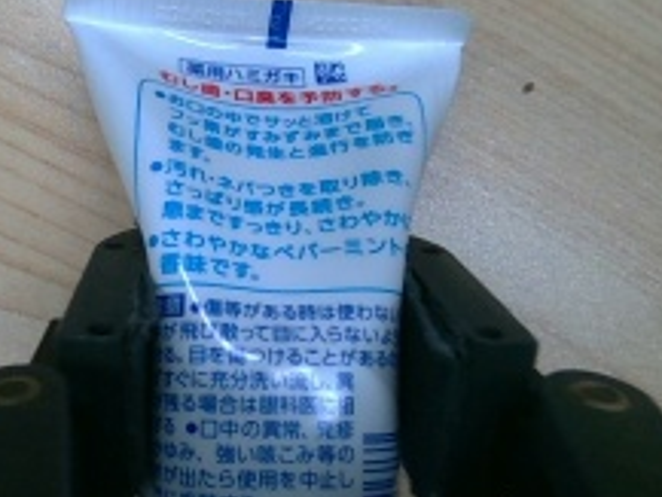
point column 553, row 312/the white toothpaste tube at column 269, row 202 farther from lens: point column 553, row 312
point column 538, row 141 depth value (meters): 0.126
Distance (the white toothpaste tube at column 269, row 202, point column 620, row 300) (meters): 0.073
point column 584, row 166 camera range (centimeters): 12.7
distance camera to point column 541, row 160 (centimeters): 12.6
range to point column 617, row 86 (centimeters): 13.0
